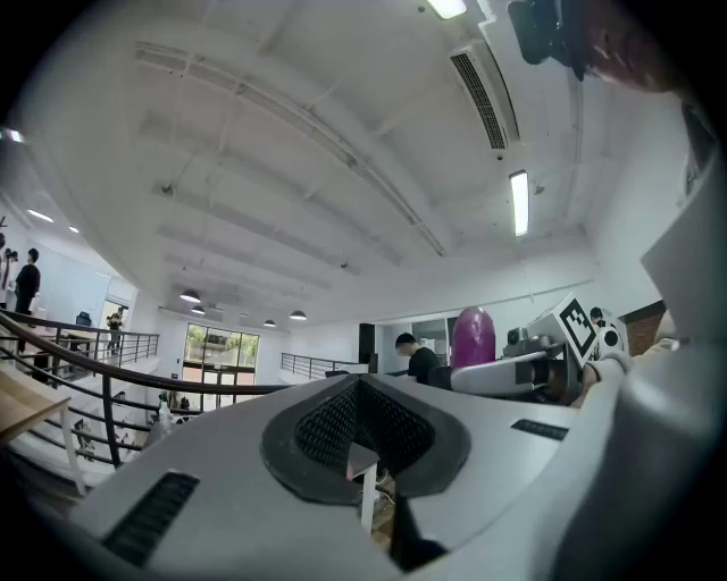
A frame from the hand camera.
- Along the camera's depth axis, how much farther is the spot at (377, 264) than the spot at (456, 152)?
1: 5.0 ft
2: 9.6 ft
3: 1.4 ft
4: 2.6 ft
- 2
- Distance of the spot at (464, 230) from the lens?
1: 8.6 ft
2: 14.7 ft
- 1
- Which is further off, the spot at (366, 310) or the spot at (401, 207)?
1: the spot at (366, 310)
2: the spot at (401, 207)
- 1
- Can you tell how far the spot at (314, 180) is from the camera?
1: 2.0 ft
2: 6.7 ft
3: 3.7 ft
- 2
